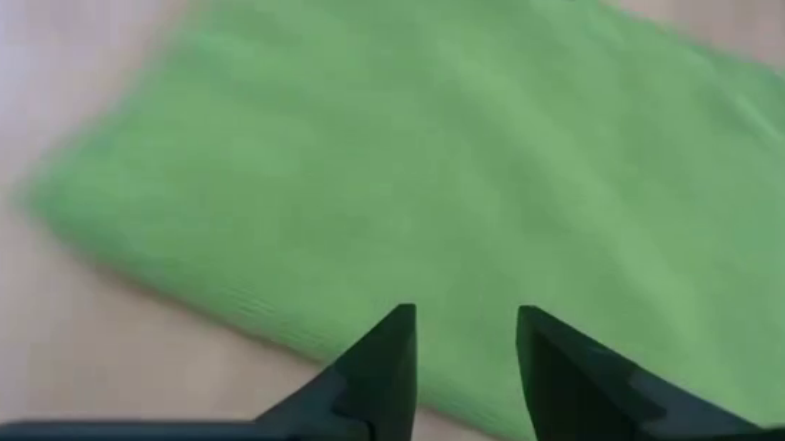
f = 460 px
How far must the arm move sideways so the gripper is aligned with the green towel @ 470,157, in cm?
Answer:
Roughly 1.2 cm right.
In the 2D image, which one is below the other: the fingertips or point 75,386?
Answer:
Point 75,386 appears below the fingertips in the 2D image.
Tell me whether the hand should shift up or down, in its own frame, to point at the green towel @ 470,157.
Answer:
Move up.
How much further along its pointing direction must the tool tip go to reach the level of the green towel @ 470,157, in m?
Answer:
Close to 0.095 m.
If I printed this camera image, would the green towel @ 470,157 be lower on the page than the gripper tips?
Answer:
No.
